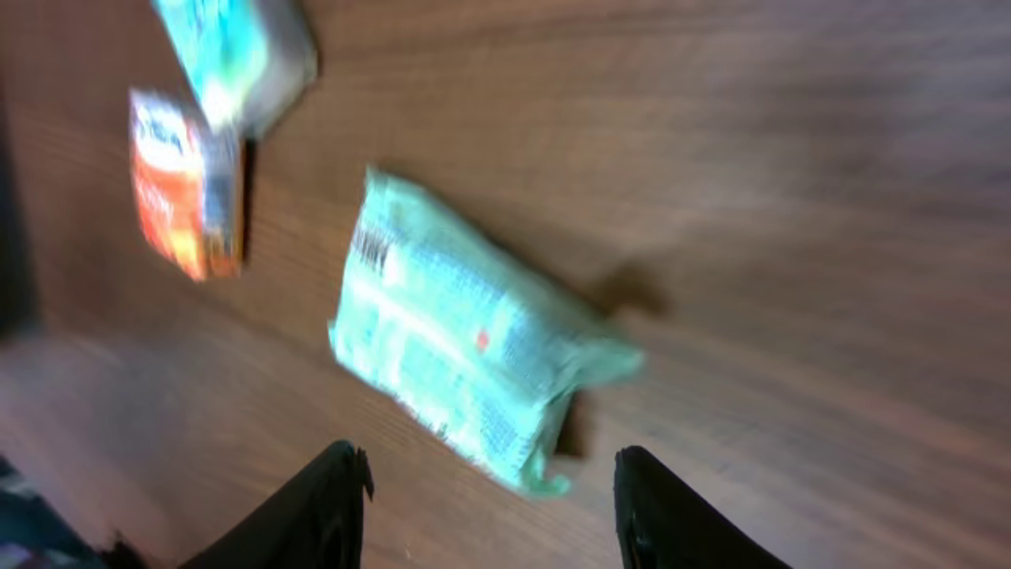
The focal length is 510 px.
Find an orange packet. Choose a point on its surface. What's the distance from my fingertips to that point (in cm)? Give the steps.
Where the fingertips would meet: pixel (499, 470), depth ≈ 9.5 cm
Orange packet: pixel (184, 157), depth ≈ 22.6 cm
Forward = object depth - fingertip depth = 22.6 - 9.5 = 13.1 cm
Right of the fingertips ≈ -14.1 cm
Down from the fingertips ≈ -9.0 cm
Total distance = √(forward² + right² + down²) = √(13.1² + (-14.1)² + (-9.0)²) = 21.2 cm
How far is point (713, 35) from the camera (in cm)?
13.5
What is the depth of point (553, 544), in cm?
20.3
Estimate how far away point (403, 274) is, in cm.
17.8
